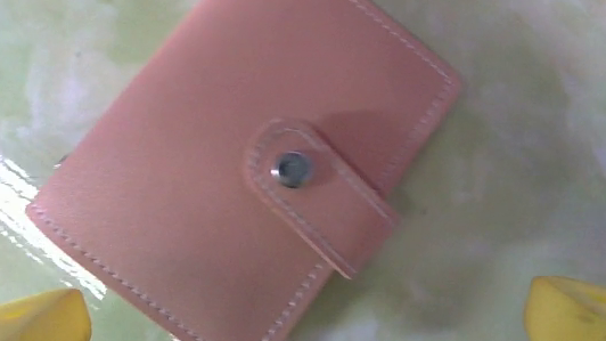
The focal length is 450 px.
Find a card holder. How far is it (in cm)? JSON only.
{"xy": [231, 181], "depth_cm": 12.2}
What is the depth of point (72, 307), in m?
0.089
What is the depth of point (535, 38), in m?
0.146
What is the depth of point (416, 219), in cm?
13.8
